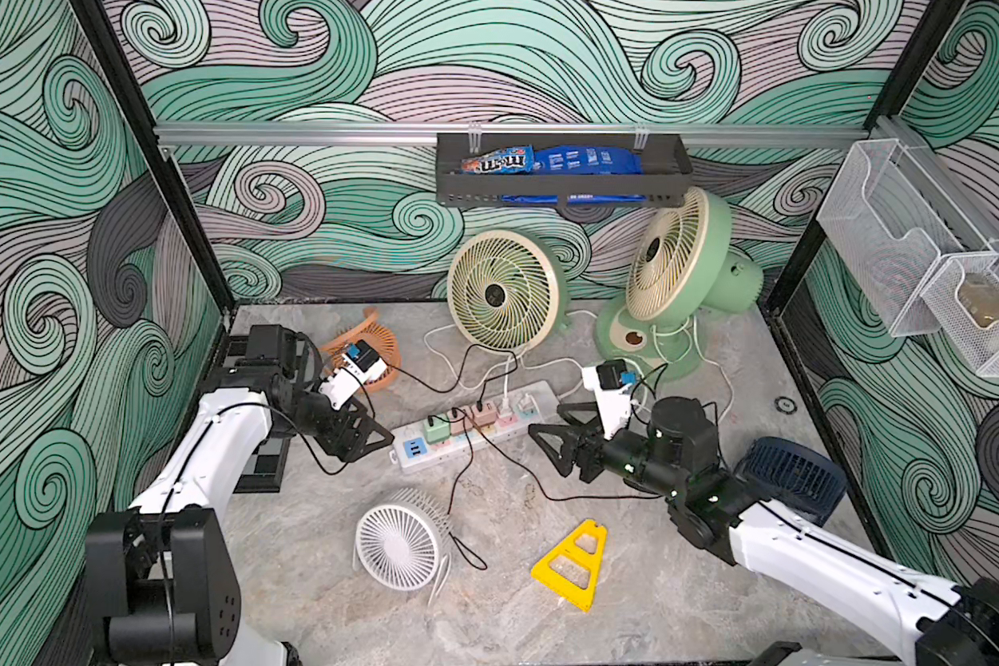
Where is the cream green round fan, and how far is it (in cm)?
(508, 291), 105.2 cm
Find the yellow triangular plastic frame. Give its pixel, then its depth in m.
(568, 570), 0.870 m
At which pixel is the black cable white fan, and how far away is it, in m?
(402, 543), 0.797 m
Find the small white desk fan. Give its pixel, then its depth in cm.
(399, 541), 79.9 cm
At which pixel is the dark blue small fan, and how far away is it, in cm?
(807, 481), 83.0 cm
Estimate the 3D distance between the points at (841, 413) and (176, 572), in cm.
110.0
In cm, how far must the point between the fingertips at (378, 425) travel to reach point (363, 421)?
9.1
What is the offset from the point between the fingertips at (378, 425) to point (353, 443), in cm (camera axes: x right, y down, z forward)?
-1.8, 1.1, -9.5
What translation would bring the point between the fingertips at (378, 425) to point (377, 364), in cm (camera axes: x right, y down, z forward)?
1.0, -9.2, -7.6
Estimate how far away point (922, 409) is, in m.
0.879
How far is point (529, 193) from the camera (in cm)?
91.3
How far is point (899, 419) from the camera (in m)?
0.926
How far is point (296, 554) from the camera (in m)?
0.887
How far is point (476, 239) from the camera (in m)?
1.074
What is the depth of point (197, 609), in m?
0.438
